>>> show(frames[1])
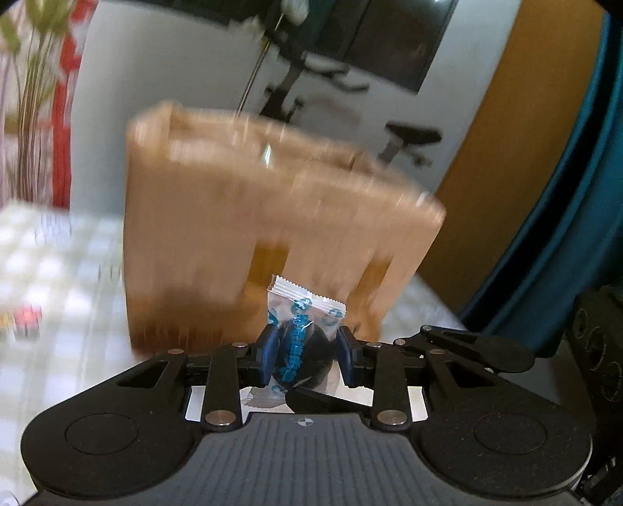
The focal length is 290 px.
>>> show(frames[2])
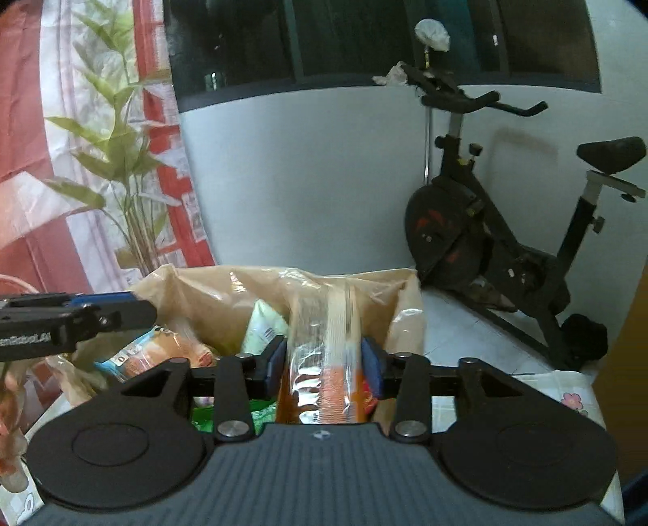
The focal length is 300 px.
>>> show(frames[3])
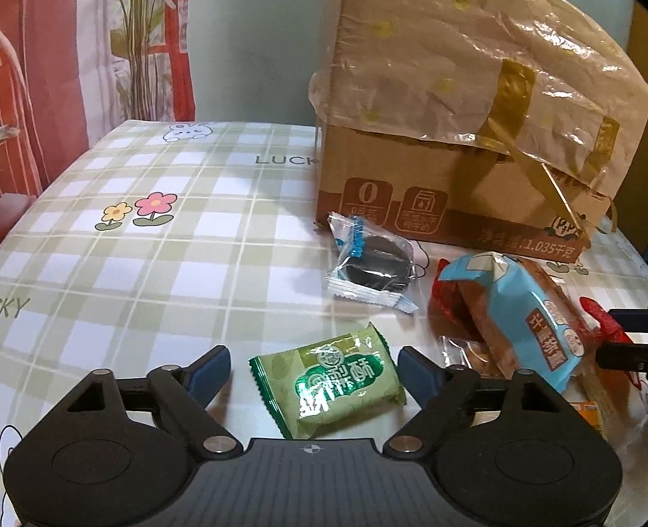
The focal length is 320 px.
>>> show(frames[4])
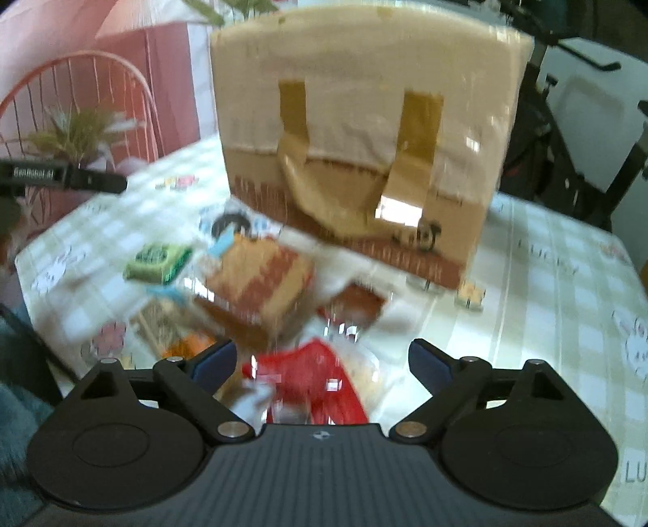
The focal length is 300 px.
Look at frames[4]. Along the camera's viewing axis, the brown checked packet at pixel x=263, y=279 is 21.0 centimeters out.
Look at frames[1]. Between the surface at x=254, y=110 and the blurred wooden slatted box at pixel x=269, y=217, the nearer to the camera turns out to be the blurred wooden slatted box at pixel x=269, y=217.
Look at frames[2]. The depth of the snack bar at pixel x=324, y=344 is 12.7 centimeters.
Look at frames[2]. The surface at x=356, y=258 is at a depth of 148.1 centimeters.
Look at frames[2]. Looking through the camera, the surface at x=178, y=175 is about 72.8 centimeters away.
